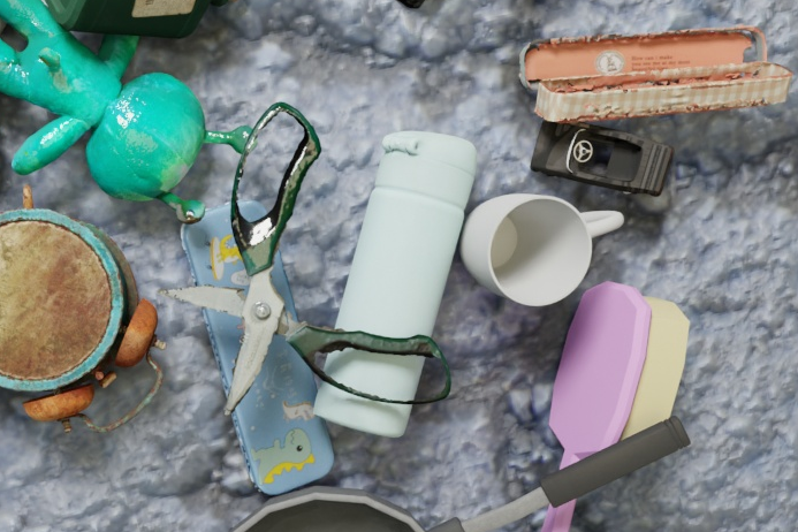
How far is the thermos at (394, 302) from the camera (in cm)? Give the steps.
Edge pixels: (435, 133), (358, 430)
Physical span parallel to the image plane ≈ 20.9 cm
Span in pixels = √((435 - 358)² + (430 - 133)²) = 307 px
Focal length ≈ 1060 px
Depth = focal length × physical span / span in pixels = 1060 × 20.9 / 307 = 72.2 cm
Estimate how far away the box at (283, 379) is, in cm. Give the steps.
Edge pixels: (216, 206), (296, 489)
Physical span parallel to the image plane ≈ 20.5 cm
Span in pixels = √((296 - 216)² + (489 - 206)²) = 294 px
Depth = focal length × physical span / span in pixels = 1060 × 20.5 / 294 = 73.9 cm
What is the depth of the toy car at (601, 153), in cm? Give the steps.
Edge pixels: (535, 142), (670, 172)
Physical span parallel to the image plane ≈ 9.6 cm
Span in pixels = √((670 - 535)² + (172 - 142)²) = 138 px
Depth = focal length × physical span / span in pixels = 1060 × 9.6 / 138 = 73.7 cm
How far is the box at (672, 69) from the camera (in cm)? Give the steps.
Edge pixels: (524, 84), (783, 65)
Physical span parallel to the image plane ≈ 18.2 cm
Span in pixels = √((783 - 524)² + (84 - 65)²) = 260 px
Depth = focal length × physical span / span in pixels = 1060 × 18.2 / 260 = 74.2 cm
